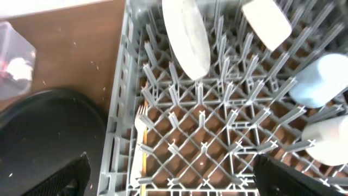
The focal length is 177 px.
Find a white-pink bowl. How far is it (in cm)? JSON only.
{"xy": [330, 142], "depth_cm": 26.0}
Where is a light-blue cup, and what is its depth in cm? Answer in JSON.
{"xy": [321, 79], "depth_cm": 28.5}
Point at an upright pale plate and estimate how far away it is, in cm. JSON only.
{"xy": [187, 34], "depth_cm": 28.3}
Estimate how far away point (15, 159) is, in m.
0.414
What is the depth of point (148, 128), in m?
0.392
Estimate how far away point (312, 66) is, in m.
0.304
